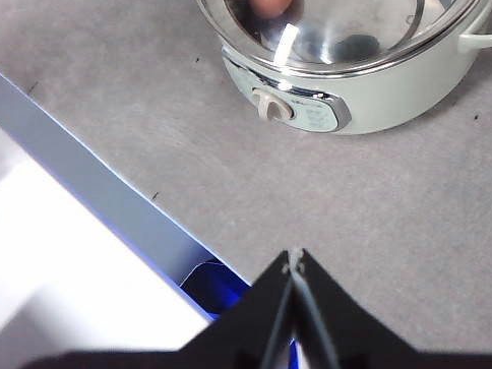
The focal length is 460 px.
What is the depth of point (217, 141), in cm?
48.6
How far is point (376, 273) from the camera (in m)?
0.416
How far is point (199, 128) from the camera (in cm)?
49.5
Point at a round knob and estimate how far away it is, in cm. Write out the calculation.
Pixel: (271, 108)
Endpoints: (253, 99), (291, 118)
Size in the image = sqrt((291 - 253)^2 + (118 - 99)^2) = 42 px
Physical size: about 3.6 cm
Distance = focal length * physical size / size in the image = 460 * 3.6 / 42 = 39.4 cm
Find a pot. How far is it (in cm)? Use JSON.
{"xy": [378, 37], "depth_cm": 43.0}
